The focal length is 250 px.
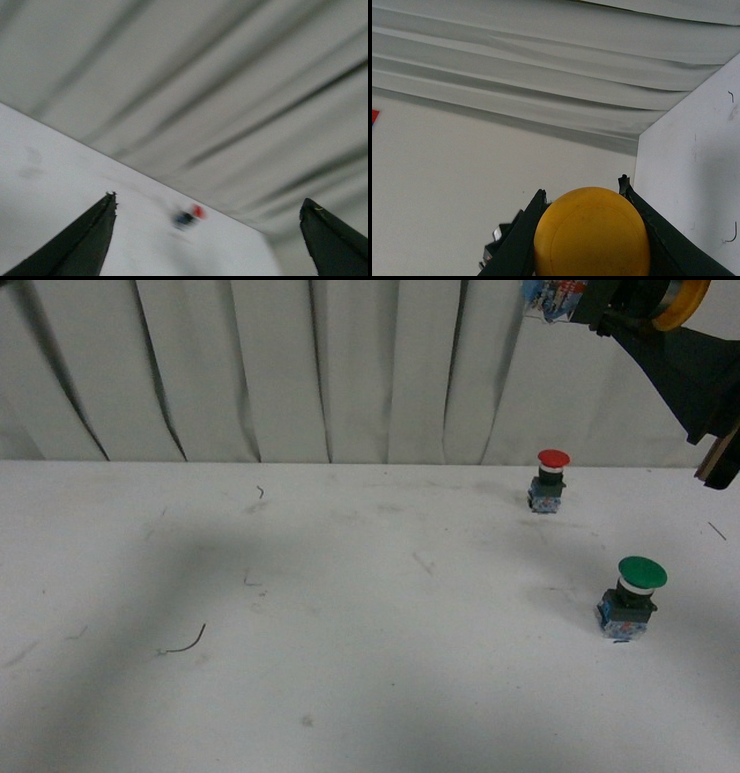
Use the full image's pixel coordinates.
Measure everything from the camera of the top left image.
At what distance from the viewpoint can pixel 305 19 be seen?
1.323 ft

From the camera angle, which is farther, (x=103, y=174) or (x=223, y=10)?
(x=103, y=174)

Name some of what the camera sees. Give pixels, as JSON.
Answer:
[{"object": "red-capped switch", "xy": [190, 215]}]

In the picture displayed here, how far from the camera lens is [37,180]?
0.41 m

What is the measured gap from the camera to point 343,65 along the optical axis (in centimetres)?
46.7

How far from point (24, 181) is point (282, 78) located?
1.632ft

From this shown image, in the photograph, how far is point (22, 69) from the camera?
0.40 m

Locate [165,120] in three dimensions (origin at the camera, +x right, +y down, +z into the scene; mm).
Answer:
(-39, -36, 519)

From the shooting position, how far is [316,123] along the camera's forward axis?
580 millimetres

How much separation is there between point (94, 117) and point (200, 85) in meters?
0.22

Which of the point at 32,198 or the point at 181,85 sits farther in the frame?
the point at 181,85

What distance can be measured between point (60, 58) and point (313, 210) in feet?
1.36

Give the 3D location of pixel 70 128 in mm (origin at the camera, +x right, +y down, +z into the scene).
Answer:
(-235, -20, 508)

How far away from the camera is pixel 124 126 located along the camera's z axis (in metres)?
0.52

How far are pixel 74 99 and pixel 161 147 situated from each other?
0.22m

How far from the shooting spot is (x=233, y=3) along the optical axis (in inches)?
14.69

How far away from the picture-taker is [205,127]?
555 mm
